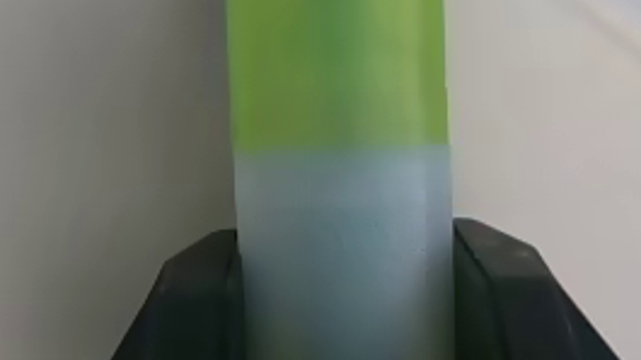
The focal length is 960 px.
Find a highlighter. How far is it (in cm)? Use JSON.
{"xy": [337, 6], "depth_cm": 10.8}
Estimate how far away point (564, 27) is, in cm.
16.2
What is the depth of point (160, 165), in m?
0.161
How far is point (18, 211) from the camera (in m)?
0.160
